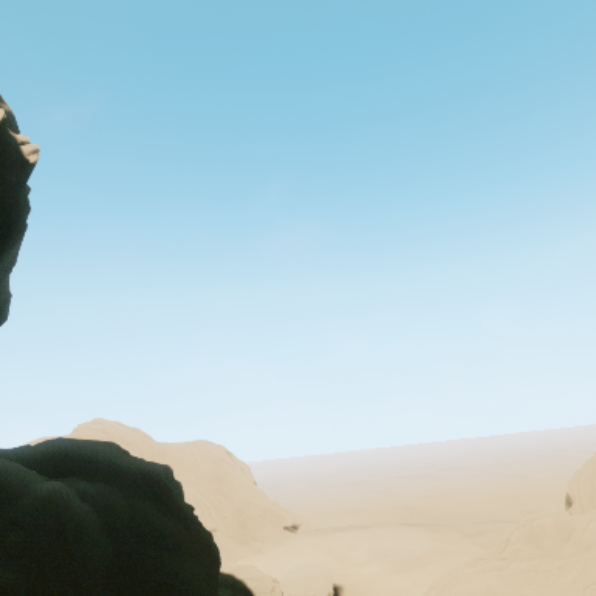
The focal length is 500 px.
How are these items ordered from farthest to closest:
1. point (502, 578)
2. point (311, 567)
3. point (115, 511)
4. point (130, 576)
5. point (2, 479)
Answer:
point (311, 567) > point (502, 578) > point (115, 511) > point (130, 576) > point (2, 479)

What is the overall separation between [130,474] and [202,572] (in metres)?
9.26

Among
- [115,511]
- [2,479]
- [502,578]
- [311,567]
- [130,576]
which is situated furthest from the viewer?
[311,567]

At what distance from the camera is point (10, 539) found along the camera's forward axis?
26.0 meters

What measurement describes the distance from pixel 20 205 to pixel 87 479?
25.8 m

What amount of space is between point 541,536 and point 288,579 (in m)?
34.6

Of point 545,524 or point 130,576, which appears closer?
point 130,576

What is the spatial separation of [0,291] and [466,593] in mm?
45791

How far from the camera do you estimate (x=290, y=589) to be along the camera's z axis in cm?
6474

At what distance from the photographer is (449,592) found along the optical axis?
4619 centimetres

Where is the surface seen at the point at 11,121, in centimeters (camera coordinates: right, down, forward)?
(-1122, -702, 2131)

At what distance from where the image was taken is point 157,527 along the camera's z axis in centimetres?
3591

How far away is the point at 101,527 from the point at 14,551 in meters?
7.42

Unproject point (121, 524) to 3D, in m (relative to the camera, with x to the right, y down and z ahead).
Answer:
(-11.36, 15.04, 34.12)

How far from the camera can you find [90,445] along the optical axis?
136ft

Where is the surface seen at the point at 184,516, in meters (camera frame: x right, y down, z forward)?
(-8.37, 16.94, 39.26)

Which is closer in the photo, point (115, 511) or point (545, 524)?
point (115, 511)

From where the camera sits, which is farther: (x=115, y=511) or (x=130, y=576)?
(x=115, y=511)

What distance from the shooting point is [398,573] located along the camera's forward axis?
72.7 m

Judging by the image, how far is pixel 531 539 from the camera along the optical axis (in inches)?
1912

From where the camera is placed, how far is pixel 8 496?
2922cm

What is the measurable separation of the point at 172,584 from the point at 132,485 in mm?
8671

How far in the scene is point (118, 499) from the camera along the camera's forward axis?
35591mm
